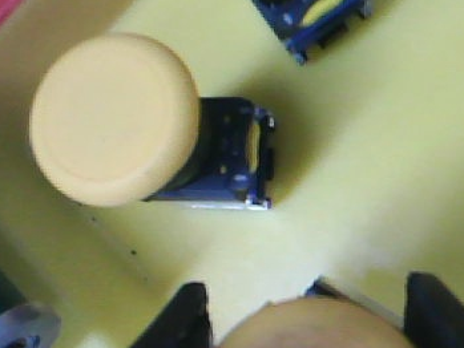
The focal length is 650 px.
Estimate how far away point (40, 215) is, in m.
0.204
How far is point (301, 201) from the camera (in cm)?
20.5
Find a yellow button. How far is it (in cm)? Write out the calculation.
Position in the image: (116, 106)
Opposite edges: (114, 35), (114, 205)
Apparent size = 205 − 35 = 170 px
True size ≈ 3.7 cm
Depth = focal length × true size ÷ apparent size = 650 × 3.7 ÷ 170 = 14.1 cm
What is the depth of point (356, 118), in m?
0.205
